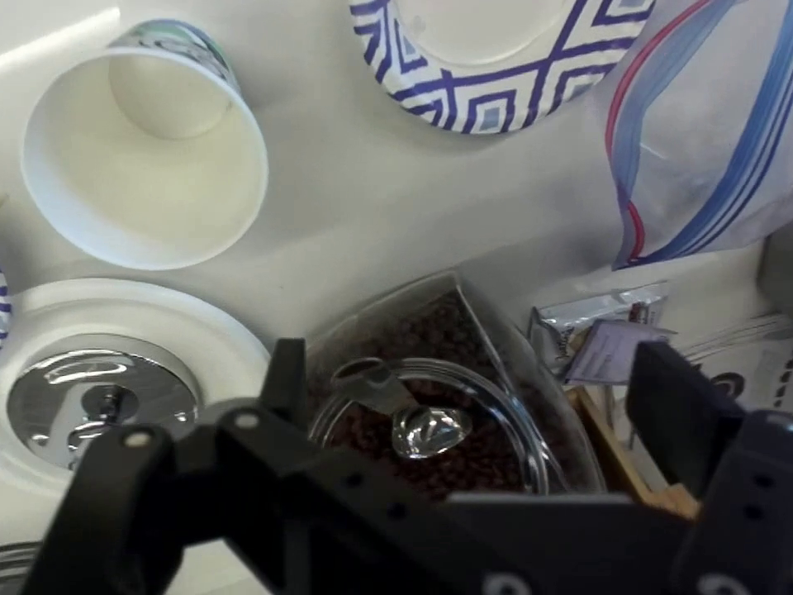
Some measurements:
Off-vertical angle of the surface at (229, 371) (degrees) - 74°
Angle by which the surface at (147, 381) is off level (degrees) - 5°
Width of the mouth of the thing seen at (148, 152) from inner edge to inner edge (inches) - 3.2 inches
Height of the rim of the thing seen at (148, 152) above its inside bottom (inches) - 4.3 inches
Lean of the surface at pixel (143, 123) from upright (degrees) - 78°
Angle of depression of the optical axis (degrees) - 51°
